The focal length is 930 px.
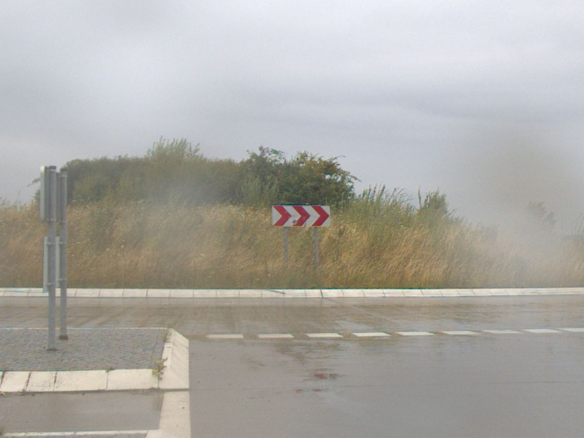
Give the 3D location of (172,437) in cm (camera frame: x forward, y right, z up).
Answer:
(665, -84, -147)

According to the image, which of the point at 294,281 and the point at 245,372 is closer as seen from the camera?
the point at 245,372

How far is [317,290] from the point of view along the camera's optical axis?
70.5 ft

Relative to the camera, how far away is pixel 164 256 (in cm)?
2485

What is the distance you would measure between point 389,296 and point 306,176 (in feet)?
61.5

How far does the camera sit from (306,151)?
42421mm

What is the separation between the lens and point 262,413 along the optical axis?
8.21m

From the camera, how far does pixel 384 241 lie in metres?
26.3

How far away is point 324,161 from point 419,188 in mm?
5975

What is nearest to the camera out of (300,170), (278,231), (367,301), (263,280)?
(367,301)

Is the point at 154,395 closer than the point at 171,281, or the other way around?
the point at 154,395

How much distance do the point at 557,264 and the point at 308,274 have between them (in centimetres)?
904

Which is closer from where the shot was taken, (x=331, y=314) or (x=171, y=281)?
(x=171, y=281)

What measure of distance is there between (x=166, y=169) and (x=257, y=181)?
3.82 m

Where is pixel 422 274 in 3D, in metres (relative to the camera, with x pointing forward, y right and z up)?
(23.68, 3.35, -1.34)

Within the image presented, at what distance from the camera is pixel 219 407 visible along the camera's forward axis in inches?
334

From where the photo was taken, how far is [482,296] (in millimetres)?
22607

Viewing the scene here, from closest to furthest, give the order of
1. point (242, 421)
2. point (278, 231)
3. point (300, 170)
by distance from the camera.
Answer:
point (242, 421) < point (278, 231) < point (300, 170)

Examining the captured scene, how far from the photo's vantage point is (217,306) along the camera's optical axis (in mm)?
21236

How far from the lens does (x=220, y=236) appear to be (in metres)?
24.8

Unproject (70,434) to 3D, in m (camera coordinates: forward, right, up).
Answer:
(6.70, -1.55, -1.44)

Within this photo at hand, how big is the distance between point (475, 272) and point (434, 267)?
191cm

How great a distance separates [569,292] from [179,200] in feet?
47.4
